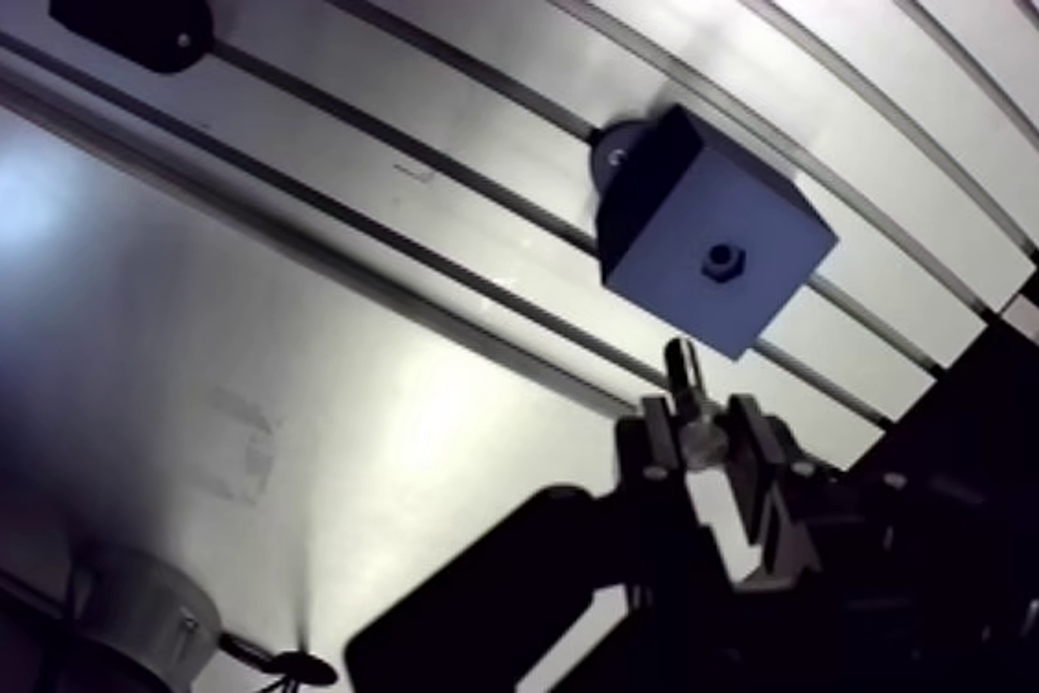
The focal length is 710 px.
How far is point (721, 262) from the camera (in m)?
0.300
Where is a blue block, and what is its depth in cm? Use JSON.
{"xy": [717, 238], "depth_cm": 28.4}
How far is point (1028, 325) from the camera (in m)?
1.507
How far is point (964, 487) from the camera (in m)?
1.809
